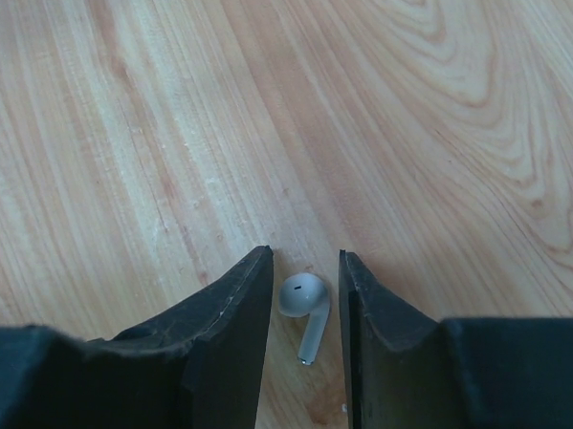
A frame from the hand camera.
Question: For this image, determine the depth of the earbud seen at (304, 302). (in inches)
Answer: 5.8

Question: In terms of distance from the camera, by what margin does point (7, 152) exceed point (457, 205)? (in inches)
Answer: 1.0

Question: Where along the depth axis is point (335, 3), counting from the camera? (in inches)
Answer: 6.6

Question: If you stretched a string from point (457, 205) straight to the earbud seen at (304, 302), how long would it be? (in inches)
Answer: 2.7

Question: Point (322, 30) — depth? (in inches)
Answer: 6.6

